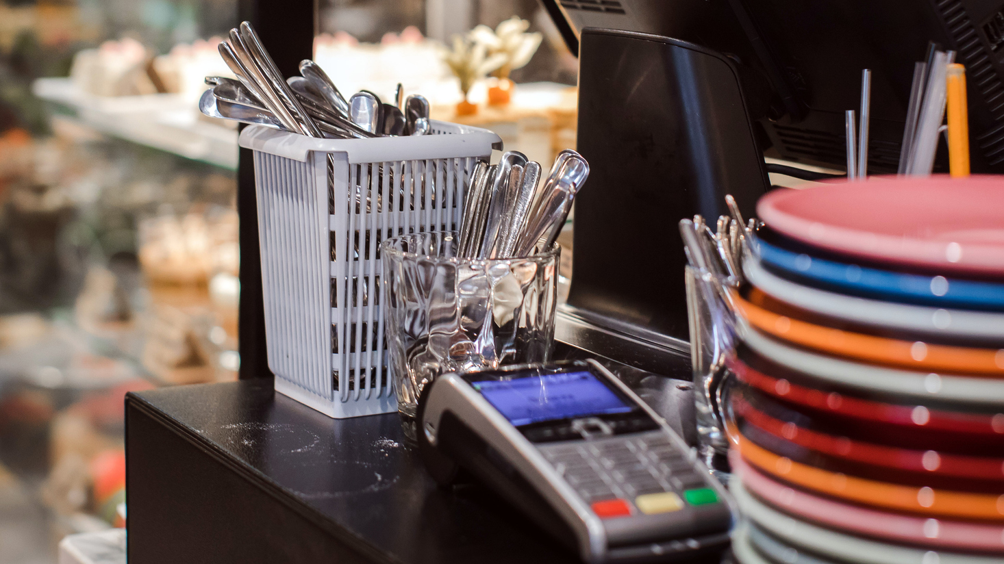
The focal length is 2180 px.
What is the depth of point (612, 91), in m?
1.225
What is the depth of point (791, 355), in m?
0.882
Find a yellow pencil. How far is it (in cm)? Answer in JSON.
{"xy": [957, 122], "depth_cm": 100.6}
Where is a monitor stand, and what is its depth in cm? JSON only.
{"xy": [649, 188], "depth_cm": 121.4}
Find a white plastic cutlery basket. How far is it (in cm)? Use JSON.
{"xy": [346, 248], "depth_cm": 120.9}
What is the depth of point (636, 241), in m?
1.234
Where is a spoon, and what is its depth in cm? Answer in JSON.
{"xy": [270, 74], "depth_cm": 121.4}
